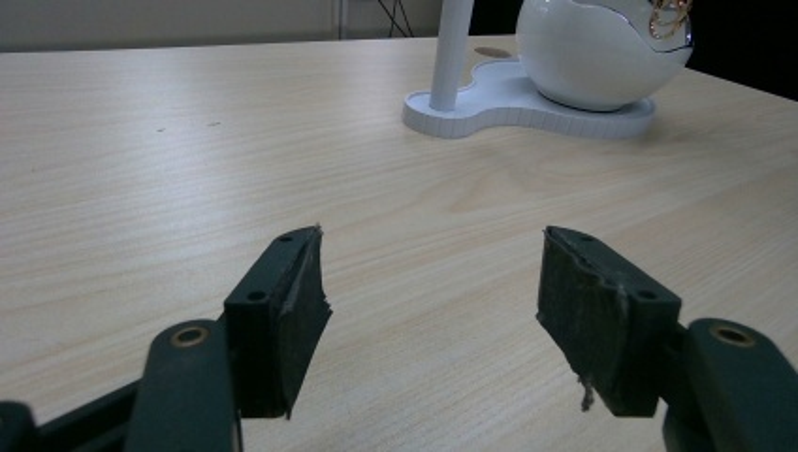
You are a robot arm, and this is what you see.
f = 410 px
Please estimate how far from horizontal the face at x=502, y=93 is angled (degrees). 2
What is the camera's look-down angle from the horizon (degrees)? 37
